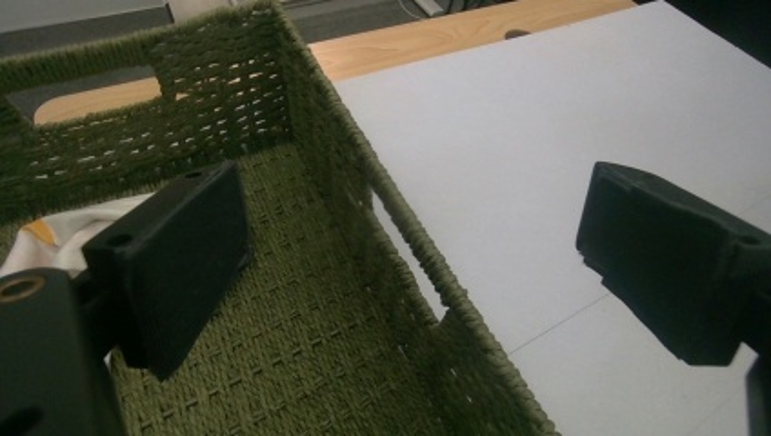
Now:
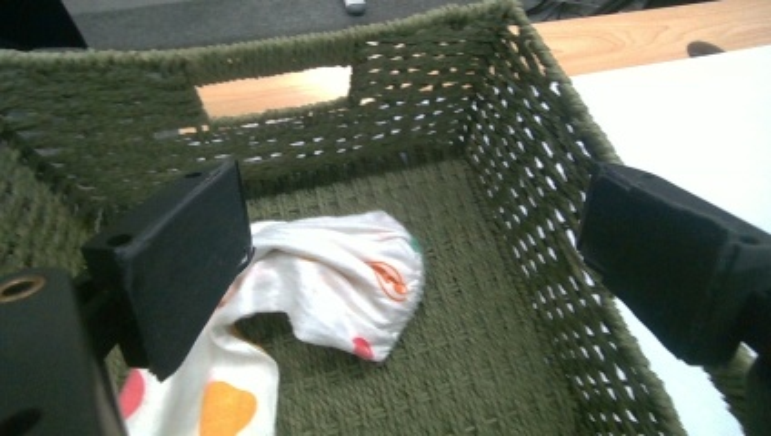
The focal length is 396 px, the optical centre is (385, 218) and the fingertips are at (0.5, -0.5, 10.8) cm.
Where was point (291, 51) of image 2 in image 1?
[84, 56]
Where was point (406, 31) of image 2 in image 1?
[186, 31]
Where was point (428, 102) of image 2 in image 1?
[242, 93]
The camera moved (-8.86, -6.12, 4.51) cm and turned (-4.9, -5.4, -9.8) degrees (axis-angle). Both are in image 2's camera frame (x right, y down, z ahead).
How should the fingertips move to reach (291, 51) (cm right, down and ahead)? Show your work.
Same point in image 1: (84, 56)
Lens distortion: small
Corrected for the turn = (84, 56) rotated by (4.9, 5.4, 9.8) degrees = (161, -19)
Shift in x = 161 − 291 = -130 px
Pixels from centre = 161 − 385 = -224 px
Depth = (focal length × move right − pixels from centre × move ahead) / shift = (396 × (-8.86) − (-224) × 4.51) / (-130) = (-3508.56 − (-1010.24)) / (-130) = -2498.32 / (-130) = 19.2 cm
Right of the camera = (x − centre x) × depth / focal length = (291 − 385) × 19.2 / 396 = -4.6 cm
Down from the camera = (y − centre y) × depth / focal length = (51 − 218) × 19.2 / 396 = -8.1 cm
Offset = (right, down, depth) − fingertips = (-4.6, -8.1, 19.2) − (0.5, -0.5, 10.8) = (-5.1, -7.6, 8.4) cm
Would closing now pinch that exact spot? no
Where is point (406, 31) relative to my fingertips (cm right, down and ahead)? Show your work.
Same point in image 1: (186, 31)
Lens distortion: small
Corrected for the turn = (186, 31) rotated by (4.9, 5.4, 9.8) degrees = (260, -33)
Shift in x = 260 − 406 = -146 px
Pixels from centre = 260 − 385 = -125 px
Depth = (focal length × move right − pixels from centre × move ahead) / shift = (396 × (-8.86) − (-125) × 4.51) / (-146) = (-3508.56 − (-563.75)) / (-146) = -2944.81 / (-146) = 20.2 cm
Right of the camera = (x − centre x) × depth / focal length = (406 − 385) × 20.2 / 396 = 1.1 cm
Down from the camera = (y − centre y) × depth / focal length = (31 − 218) × 20.2 / 396 = -9.5 cm
Offset = (right, down, depth) − fingertips = (1.1, -9.5, 20.2) − (0.5, -0.5, 10.8) = (0.6, -9.0, 9.4) cm
Would closing now pinch that exact spot? no
